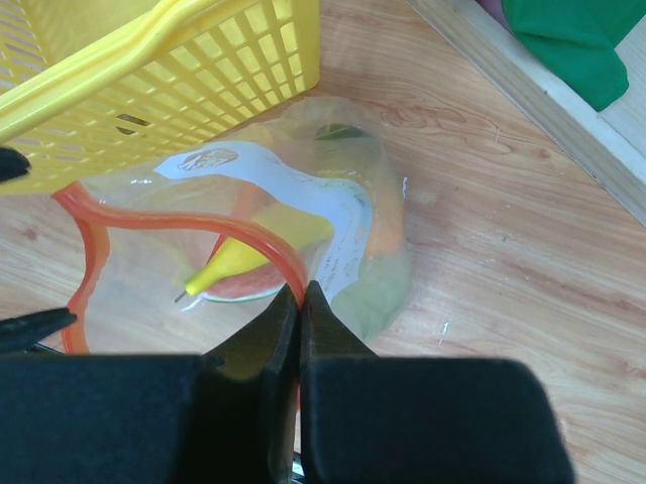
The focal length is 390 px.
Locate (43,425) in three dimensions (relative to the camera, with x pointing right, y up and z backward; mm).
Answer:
(-21, -14, -30)

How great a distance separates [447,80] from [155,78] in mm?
276

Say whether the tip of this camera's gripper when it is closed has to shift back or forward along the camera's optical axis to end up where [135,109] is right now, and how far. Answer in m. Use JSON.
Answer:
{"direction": "forward", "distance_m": 0.103}

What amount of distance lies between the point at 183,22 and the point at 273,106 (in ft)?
0.737

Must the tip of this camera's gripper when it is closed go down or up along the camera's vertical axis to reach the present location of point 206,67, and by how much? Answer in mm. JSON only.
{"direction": "up", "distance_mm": 126}

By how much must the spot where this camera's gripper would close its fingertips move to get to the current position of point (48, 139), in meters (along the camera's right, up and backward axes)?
(-0.158, 0.080, -0.087)

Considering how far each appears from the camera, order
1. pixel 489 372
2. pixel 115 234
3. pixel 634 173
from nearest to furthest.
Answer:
pixel 489 372, pixel 634 173, pixel 115 234

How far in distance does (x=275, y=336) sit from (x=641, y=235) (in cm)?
41.3

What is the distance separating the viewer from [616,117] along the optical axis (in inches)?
14.04

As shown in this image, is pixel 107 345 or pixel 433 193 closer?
pixel 433 193

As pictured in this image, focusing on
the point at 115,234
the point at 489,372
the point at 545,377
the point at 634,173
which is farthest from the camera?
the point at 115,234

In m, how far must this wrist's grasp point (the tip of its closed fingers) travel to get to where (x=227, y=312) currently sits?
0.285

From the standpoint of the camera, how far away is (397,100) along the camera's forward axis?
0.386 metres

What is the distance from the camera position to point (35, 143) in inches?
9.29

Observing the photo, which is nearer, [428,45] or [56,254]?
[428,45]

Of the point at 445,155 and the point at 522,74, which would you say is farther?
the point at 445,155

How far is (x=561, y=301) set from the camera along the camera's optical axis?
0.372 metres

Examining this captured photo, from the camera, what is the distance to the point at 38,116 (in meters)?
0.174

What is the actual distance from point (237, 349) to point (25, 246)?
47.9 centimetres

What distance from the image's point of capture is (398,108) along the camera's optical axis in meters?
0.386

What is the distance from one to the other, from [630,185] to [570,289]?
0.106 meters

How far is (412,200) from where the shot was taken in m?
0.387

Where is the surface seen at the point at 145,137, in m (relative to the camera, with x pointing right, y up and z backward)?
(-0.138, 0.081, -0.309)

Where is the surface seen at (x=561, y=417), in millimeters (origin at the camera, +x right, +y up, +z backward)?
(234, -173, -375)

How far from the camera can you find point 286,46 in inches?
10.63

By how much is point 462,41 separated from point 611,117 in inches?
6.03

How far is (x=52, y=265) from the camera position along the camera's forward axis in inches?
17.23
